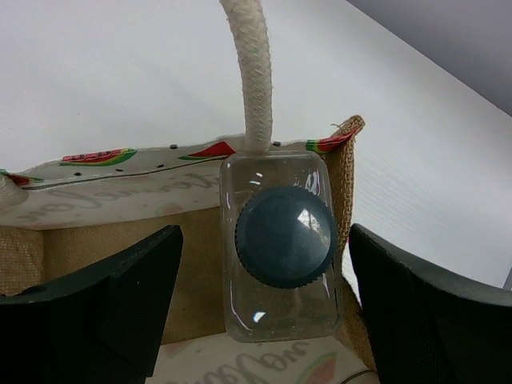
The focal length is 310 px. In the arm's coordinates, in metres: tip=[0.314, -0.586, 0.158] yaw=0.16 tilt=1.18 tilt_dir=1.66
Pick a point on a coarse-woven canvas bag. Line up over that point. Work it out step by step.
Coarse-woven canvas bag: at (74, 210)
Where the gripper would land: (262, 232)
Offset right in the picture ≈ -0.111 m
Offset up in the picture ≈ 0.021 m
Picture right, in the arm's axes = (cos(yaw), sin(yaw)) = (cos(0.16), sin(0.16)) = (0.987, 0.159)
Picture up, in the arm's axes = (-sin(yaw), cos(yaw)) = (-0.159, 0.987)
Move = offset right · picture right + offset up · picture up = -0.111 · (0.987, 0.159) + 0.021 · (-0.159, 0.987) = (-0.113, 0.003) m
Goal = tip + move = (0.314, -0.586) + (-0.113, 0.003) = (0.201, -0.583) m
Distance to move = √((-0.113)² + 0.003²) = 0.113 m
Lined up before moving (within 0.02 m)? 0.113 ≥ 0.02, so no
